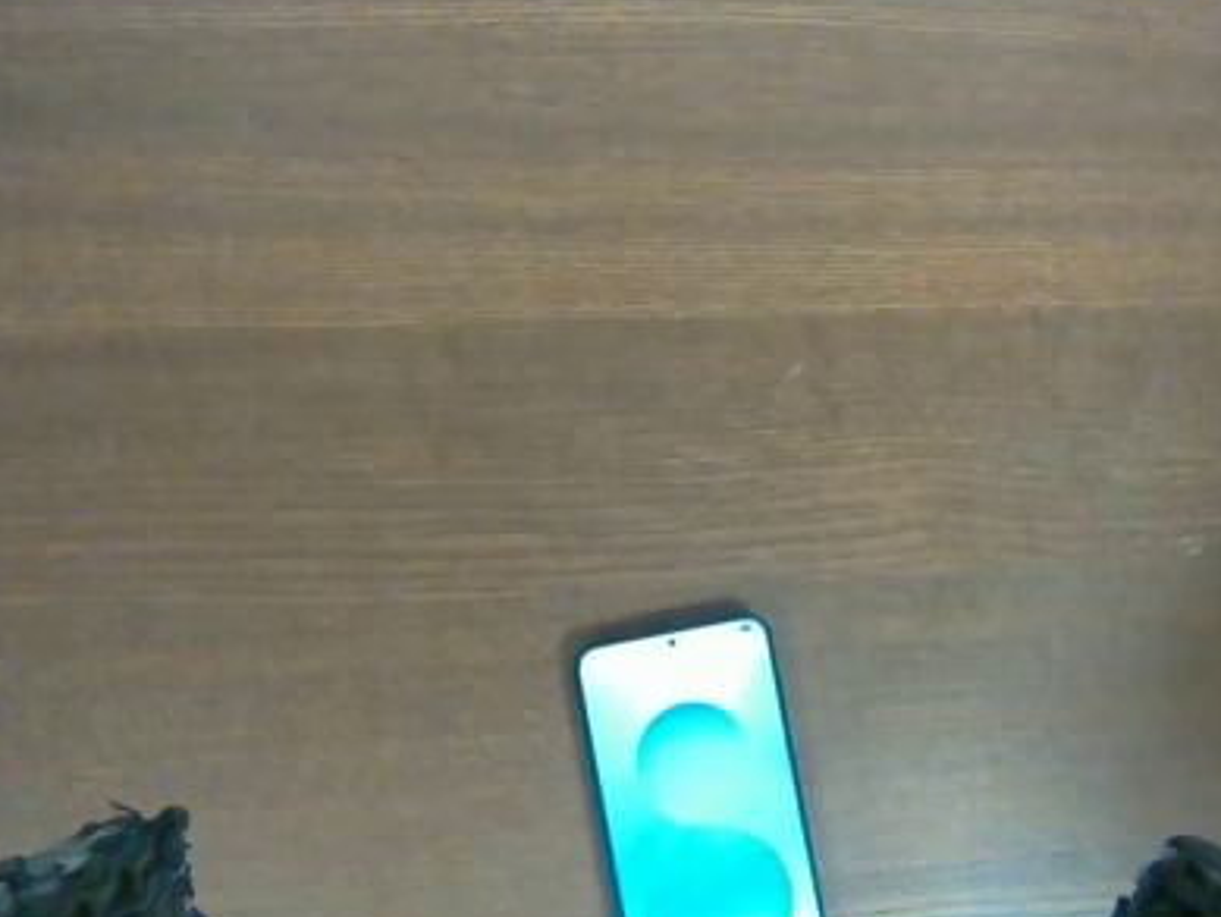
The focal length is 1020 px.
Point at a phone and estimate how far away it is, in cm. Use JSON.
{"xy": [679, 689], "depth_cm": 38.3}
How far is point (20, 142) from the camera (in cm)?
37.7
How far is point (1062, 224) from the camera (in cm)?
43.2
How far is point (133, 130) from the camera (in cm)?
38.3
